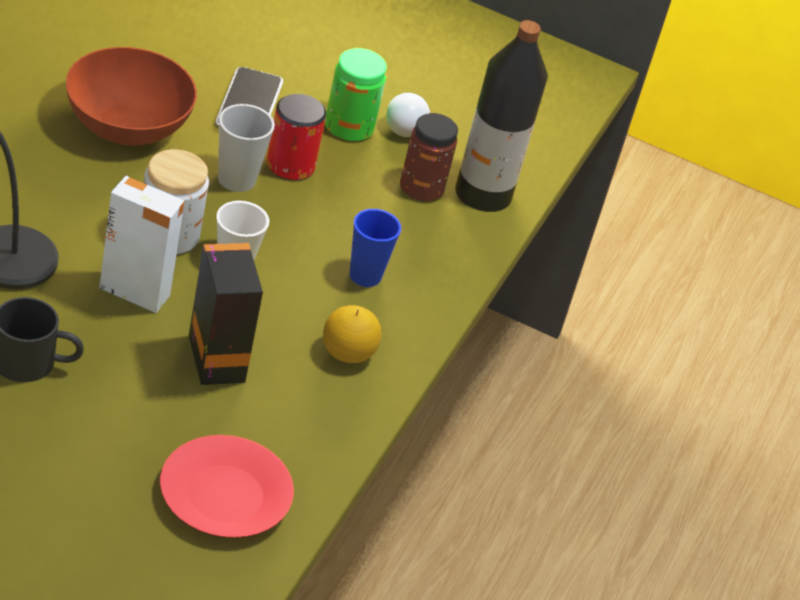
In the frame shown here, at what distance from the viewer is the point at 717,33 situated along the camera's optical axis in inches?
164.67

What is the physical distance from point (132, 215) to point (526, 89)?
605mm

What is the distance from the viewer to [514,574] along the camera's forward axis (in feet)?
11.50

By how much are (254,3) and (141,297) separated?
0.74 metres

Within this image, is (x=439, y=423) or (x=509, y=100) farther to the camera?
(x=439, y=423)

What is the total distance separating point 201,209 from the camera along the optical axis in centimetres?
296.1

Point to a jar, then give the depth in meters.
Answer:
(429, 157), 3.114 meters

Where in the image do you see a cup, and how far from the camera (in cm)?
[242,224], 300.6 cm

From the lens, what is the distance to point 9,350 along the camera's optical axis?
2.73 metres

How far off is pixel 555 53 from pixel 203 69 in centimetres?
59.6

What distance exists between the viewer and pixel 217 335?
276.3 centimetres

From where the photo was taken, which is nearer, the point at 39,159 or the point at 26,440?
the point at 26,440

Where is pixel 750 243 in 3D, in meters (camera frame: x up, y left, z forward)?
(0.112, -0.694, 4.236)

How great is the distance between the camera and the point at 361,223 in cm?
299.6

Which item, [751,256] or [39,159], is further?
[751,256]

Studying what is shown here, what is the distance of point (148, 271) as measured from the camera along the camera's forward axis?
2861mm

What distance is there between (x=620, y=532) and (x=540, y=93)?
902 mm

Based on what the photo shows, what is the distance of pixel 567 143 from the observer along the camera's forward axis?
334.3cm

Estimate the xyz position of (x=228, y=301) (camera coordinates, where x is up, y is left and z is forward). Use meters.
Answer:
(-0.002, 0.218, 2.723)
